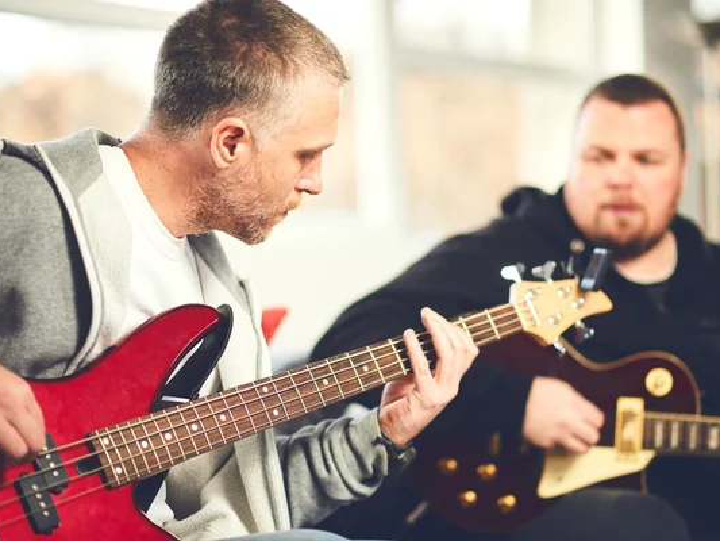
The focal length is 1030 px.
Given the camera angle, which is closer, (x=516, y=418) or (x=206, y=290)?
(x=206, y=290)

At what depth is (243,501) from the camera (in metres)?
1.42

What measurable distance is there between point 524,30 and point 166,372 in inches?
122

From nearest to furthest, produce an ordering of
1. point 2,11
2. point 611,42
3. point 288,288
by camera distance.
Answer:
point 2,11 → point 288,288 → point 611,42

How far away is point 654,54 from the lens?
413 cm

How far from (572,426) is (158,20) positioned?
1.49 metres

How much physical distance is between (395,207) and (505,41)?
1.01m

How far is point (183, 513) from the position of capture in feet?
4.70

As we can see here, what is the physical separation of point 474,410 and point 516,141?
7.77 ft

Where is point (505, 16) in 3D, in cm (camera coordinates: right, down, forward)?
(55, -95, 389)

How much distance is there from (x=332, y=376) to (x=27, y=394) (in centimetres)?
47

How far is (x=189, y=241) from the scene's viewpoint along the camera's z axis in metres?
1.51

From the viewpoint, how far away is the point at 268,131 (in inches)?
54.9

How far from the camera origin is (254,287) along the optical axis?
1560 mm

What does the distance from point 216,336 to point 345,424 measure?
0.31 meters

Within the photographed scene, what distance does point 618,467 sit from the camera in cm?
195

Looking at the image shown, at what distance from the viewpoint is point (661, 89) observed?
2350mm

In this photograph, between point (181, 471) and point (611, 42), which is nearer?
point (181, 471)

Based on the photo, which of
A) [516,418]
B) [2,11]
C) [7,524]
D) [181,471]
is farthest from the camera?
[2,11]

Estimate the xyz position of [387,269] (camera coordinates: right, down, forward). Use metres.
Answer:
(0.08, 0.00, 3.17)

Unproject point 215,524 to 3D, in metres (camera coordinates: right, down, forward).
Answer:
(-0.19, 0.34, 1.37)

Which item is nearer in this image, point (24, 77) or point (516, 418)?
point (516, 418)

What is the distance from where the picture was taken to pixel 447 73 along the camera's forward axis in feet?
11.7
